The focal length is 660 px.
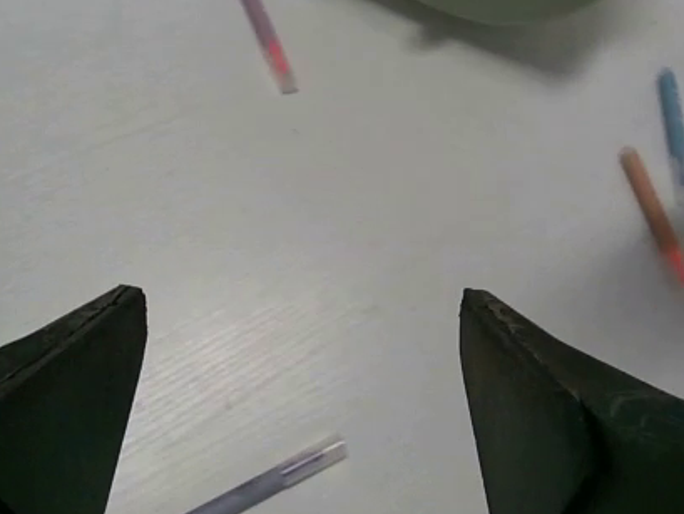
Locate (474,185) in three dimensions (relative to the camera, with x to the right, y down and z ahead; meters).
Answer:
(0.091, -0.050, 0.453)

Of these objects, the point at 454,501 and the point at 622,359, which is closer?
the point at 454,501

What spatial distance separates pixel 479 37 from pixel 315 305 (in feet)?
0.842

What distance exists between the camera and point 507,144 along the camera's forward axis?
0.470 meters

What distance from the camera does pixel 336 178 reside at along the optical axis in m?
0.437

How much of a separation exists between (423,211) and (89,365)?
0.341 metres

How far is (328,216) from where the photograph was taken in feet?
1.396

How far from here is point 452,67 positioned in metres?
0.489

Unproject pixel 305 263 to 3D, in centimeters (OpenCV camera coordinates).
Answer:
(-2.3, 0.4, 41.0)

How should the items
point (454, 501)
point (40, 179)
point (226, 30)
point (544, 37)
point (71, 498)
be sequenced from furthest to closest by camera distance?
point (544, 37)
point (226, 30)
point (40, 179)
point (454, 501)
point (71, 498)

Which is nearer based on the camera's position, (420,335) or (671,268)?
(420,335)

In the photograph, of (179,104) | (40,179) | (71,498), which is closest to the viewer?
(71,498)

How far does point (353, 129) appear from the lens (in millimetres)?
454

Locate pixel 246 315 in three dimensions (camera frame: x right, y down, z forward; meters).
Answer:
(-0.057, 0.035, 0.392)

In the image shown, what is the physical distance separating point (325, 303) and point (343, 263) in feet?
0.096

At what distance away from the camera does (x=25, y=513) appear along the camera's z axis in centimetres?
9.2

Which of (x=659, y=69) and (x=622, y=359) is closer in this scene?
(x=622, y=359)

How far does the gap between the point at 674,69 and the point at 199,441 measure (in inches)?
18.02

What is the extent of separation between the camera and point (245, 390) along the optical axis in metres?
0.375

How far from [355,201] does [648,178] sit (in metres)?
0.214

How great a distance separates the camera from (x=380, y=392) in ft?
1.270

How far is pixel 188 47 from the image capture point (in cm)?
45.9

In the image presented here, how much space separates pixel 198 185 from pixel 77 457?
323mm
